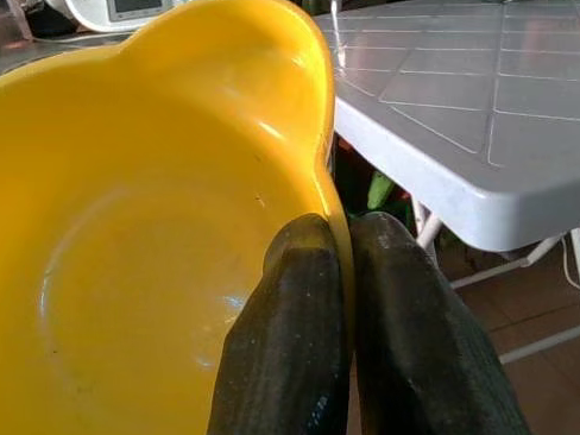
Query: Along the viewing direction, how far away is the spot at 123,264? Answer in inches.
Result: 5.5 in.
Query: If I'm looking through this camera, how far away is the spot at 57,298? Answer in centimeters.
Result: 13.7 cm.
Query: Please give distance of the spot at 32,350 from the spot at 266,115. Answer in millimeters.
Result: 90 mm.
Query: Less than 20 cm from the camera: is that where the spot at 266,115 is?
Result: Yep.
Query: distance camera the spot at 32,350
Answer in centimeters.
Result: 13.2 cm.
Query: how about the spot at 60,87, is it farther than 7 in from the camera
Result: Nope.
